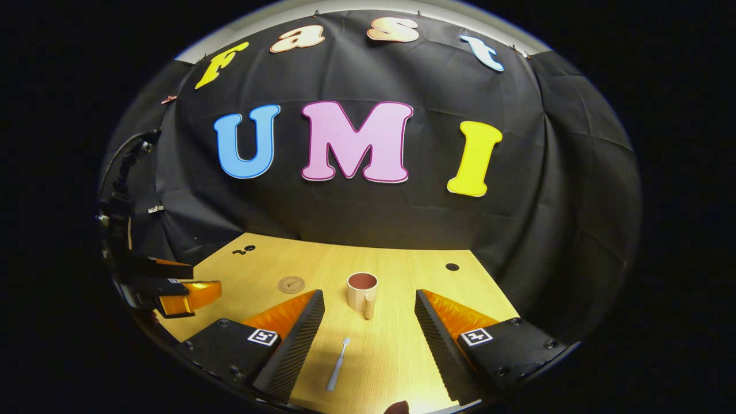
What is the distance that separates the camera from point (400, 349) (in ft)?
0.952

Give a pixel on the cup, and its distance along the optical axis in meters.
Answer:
[361, 292], 0.391 meters

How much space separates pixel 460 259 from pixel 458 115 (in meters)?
0.605

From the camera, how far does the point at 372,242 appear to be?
2.425ft

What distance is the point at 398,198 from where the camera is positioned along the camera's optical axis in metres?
0.629

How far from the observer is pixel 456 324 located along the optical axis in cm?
8.4

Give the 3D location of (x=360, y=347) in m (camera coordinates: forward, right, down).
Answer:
(0.302, -0.018, 0.336)

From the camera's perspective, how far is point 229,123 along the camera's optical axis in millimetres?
456

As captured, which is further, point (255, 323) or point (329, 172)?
point (329, 172)

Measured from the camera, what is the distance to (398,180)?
0.599 m

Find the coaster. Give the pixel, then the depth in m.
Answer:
(291, 284), 0.507 m

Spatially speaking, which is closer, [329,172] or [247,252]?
[329,172]

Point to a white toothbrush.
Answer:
(334, 376)

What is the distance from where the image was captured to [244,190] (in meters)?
0.644

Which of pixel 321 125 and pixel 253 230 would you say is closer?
pixel 321 125

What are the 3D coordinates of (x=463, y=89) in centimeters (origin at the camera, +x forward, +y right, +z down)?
(43.5, 32.4, -47.4)

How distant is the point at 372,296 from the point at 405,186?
408 millimetres

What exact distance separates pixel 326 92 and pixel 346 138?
202 millimetres

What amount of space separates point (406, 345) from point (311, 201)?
598 mm

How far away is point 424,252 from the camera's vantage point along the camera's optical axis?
0.712m
